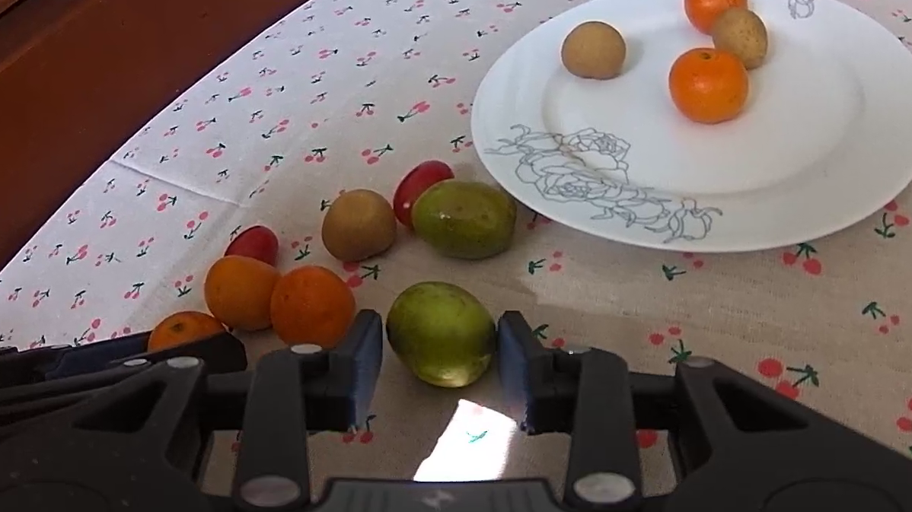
Q: Edge to edge, how wide is the green fruit? (Unit: millimeters) Leave out the unit.
A: 31
Q: Which is further into the scene, the white plate or the green fruit?
A: white plate
Q: how far is the green fruit at x=441, y=331 from the white plate at x=826, y=151 in real life
(Unit: millimeters) Leave out the unit.
A: 154
